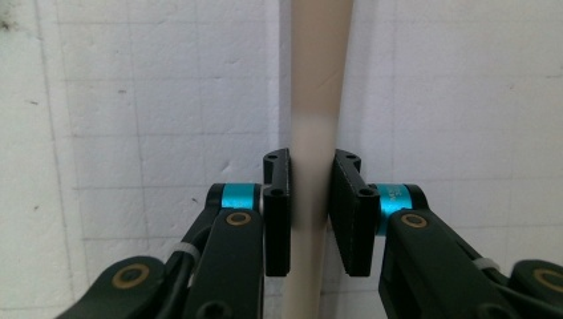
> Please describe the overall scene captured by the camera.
Two black gripper fingers with bright blue accents reach in from the bottom of the view, one on each side of a pale, smooth rod. Behind them is a white surface marked with faint grid lines and a few small dark specks.
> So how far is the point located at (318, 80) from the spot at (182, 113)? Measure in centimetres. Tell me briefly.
About 5.2 centimetres apart.
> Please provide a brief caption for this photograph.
A black two-fingered gripper is positioned around a pale rod above a white gridded surface.
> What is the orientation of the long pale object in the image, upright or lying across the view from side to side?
Roughly upright in the view.
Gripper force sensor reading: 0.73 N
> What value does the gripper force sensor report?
0.73 N
